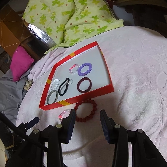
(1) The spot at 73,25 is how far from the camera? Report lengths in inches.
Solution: 25.3
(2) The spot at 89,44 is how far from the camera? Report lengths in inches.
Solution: 13.4
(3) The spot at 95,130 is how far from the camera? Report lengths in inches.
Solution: 5.6
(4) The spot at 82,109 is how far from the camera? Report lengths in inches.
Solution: 7.4
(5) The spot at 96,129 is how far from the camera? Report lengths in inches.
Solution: 5.6
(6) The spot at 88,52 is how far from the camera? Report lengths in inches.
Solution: 13.6
